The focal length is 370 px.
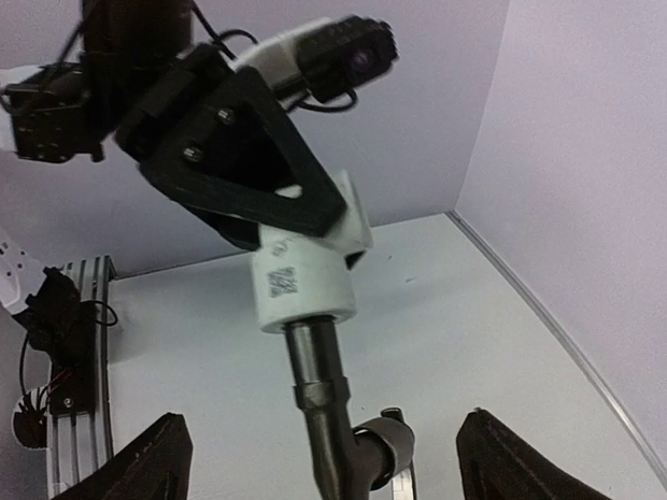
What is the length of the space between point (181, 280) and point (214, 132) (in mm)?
517

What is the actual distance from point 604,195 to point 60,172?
85.8 centimetres

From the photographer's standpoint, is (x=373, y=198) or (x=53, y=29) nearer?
(x=53, y=29)

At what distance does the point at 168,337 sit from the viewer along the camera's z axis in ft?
1.68

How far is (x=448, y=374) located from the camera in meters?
0.51

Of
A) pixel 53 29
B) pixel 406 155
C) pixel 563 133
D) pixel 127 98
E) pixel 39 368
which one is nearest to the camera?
pixel 127 98

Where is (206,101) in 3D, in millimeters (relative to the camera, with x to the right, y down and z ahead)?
(-54, -64, 144)

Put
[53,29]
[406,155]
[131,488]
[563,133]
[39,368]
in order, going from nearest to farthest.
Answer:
1. [131,488]
2. [53,29]
3. [39,368]
4. [563,133]
5. [406,155]

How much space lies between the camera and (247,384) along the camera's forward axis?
470mm

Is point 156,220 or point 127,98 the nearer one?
point 127,98

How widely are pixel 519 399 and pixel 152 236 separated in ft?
2.15

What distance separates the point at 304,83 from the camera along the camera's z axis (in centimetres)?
19.0

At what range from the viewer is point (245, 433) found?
16.42 inches

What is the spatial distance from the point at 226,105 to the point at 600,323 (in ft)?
2.16

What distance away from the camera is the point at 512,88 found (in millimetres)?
619

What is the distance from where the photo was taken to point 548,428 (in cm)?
43.5

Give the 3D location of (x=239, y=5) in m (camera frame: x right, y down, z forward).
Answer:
(-0.126, -0.333, 0.419)

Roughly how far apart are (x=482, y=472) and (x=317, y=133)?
22.47 inches

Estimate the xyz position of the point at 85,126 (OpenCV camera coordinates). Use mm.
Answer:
(-162, -81, 196)

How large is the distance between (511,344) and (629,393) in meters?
0.25

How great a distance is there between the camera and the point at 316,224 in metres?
0.13

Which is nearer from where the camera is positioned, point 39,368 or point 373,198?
point 39,368

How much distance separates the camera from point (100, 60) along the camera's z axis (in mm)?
176
